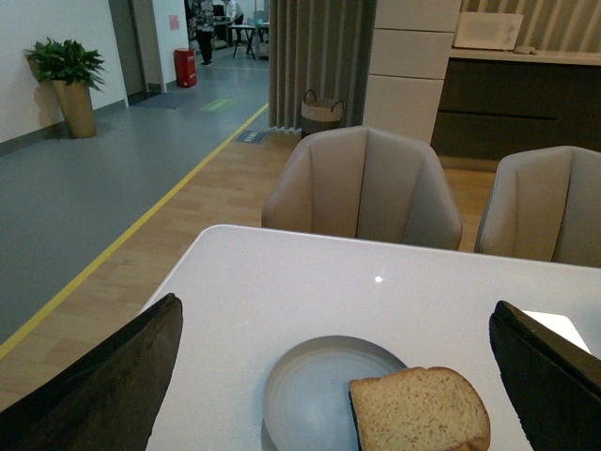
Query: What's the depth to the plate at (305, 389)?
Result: Around 18.9 inches.
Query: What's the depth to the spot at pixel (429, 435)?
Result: Around 15.1 inches.
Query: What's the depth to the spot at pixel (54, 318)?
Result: Around 61.0 inches.
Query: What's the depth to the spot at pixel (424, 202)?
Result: Around 34.7 inches.
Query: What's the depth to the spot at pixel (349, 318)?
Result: Around 23.8 inches.
